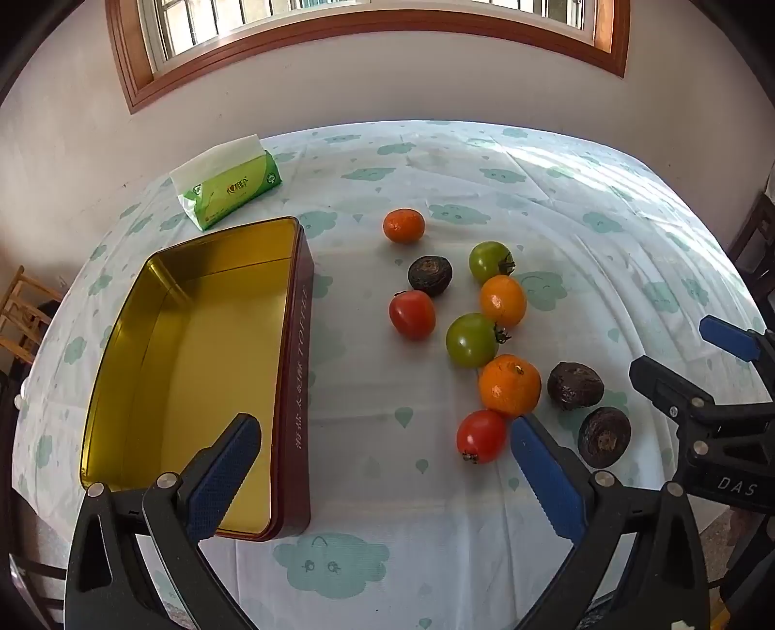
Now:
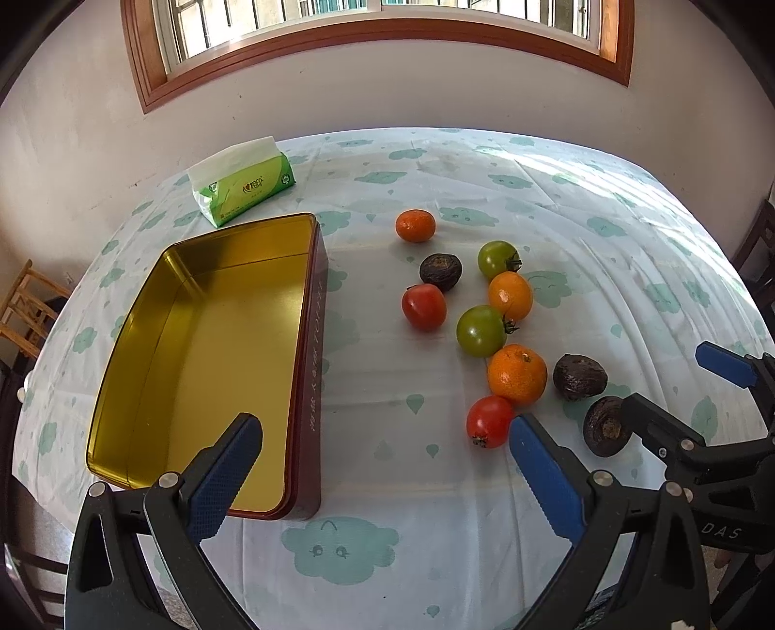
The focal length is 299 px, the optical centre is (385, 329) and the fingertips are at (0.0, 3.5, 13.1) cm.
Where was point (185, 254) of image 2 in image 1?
[169, 262]
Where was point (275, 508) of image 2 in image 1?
[264, 530]
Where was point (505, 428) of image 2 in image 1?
[497, 442]
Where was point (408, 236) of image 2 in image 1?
[396, 237]
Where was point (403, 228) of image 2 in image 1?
[391, 229]
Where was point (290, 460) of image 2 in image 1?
[276, 480]
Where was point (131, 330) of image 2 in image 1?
[119, 339]
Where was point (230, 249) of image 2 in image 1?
[214, 255]
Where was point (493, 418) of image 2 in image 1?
[484, 433]
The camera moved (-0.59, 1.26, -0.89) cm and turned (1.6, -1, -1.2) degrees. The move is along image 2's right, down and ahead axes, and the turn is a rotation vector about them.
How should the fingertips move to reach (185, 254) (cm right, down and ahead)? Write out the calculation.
In image 1: (169, 262)
Lens distortion: large, but it has little effect on this depth
Without the rotation = (169, 262) rotated by (-1.6, 1, 1.2) degrees = (179, 267)
Parallax in y = 267 - 254 = 13 px
Pixels from centre = 267 - 329 = -62 px
Depth = (focal length * move down - pixels from centre * move ahead) / parallax = (299 * 1.26 - (-62) * (-0.89)) / 13 = (376.74 - 55.18) / 13 = 321.56 / 13 = 24.7 cm
Right of the camera: about -20.2 cm
Down from the camera: about -7.6 cm
From the fingertips = (right, down, depth) - fingertips = (-20.2, -7.6, 24.7) - (0.0, 3.5, 13.1) = (-20.2, -11.1, 11.6) cm
Between the fingers? no
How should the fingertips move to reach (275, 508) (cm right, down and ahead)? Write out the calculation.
In image 1: (264, 530)
Lens distortion: too large to triangulate
Depth by eye: about 11.1 cm
Right of the camera: about -5.0 cm
Down from the camera: about 8.1 cm
From the fingertips = (right, down, depth) - fingertips = (-5.0, 8.1, 11.1) - (0.0, 3.5, 13.1) = (-5.0, 4.6, -2.0) cm
Between the fingers? no
